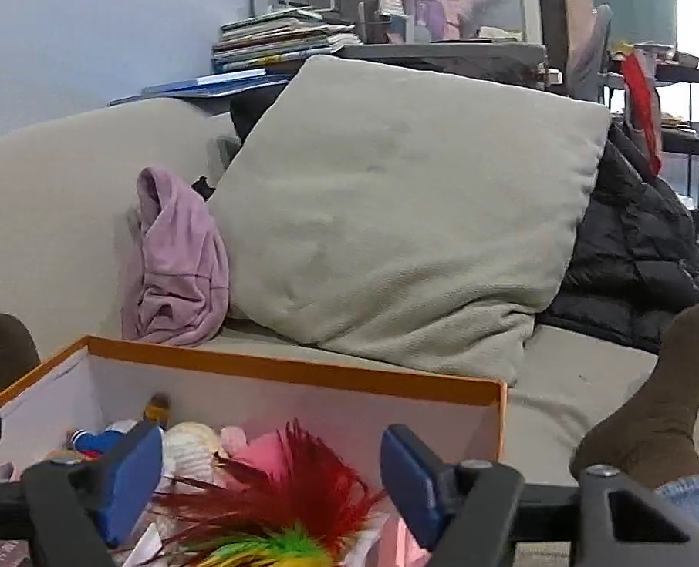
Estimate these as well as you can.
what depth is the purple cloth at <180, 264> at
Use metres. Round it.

0.60 metres

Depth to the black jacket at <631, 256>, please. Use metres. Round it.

0.62 metres

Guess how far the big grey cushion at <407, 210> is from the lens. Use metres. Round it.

0.60 metres

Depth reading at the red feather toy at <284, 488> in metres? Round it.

0.30 metres

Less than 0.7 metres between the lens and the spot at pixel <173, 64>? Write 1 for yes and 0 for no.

0

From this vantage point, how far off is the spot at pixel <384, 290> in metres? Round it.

0.56 metres

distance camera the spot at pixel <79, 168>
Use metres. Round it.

0.63 metres

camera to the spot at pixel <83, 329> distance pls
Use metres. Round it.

0.58 metres

